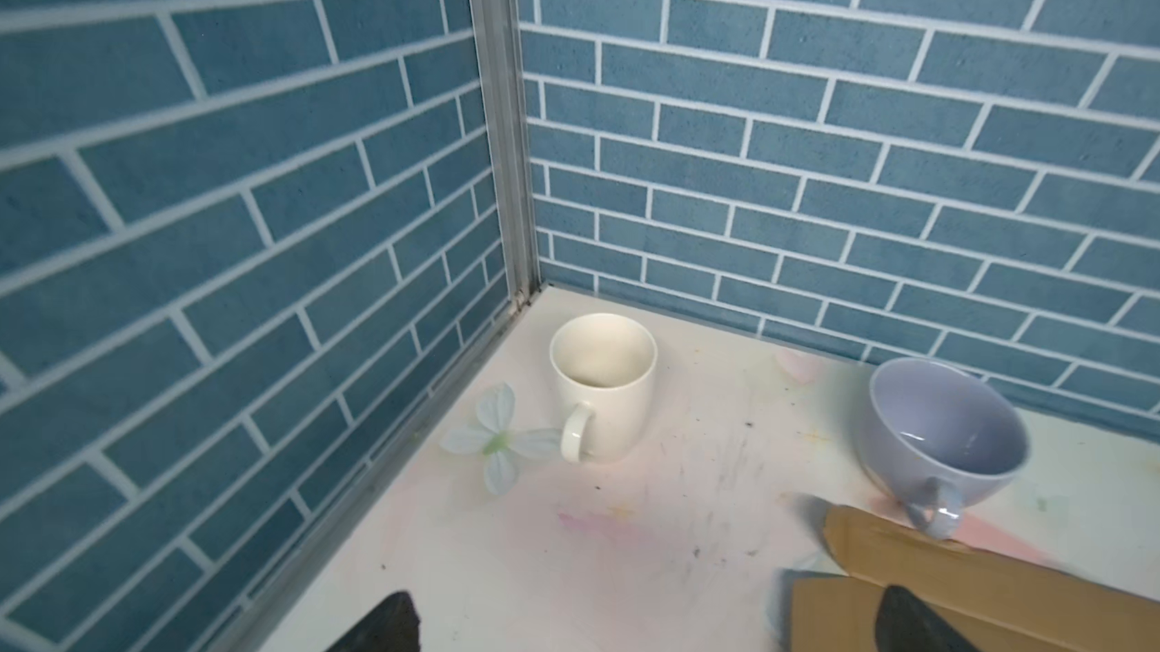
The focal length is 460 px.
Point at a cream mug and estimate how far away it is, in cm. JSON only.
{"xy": [602, 348], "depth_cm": 40.4}
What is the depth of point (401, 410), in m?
0.47
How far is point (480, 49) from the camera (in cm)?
45.0
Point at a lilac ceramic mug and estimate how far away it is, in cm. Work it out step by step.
Position in the image: (938, 435)
Opposite edges: (878, 484), (987, 385)
Apparent span = √((987 − 878)² + (484 − 385)²) = 147 px
True span ≈ 12.9 cm
Distance from the camera = focal length × true span ÷ apparent span = 460 × 12.9 ÷ 147 = 40.4 cm
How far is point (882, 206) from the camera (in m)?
0.46
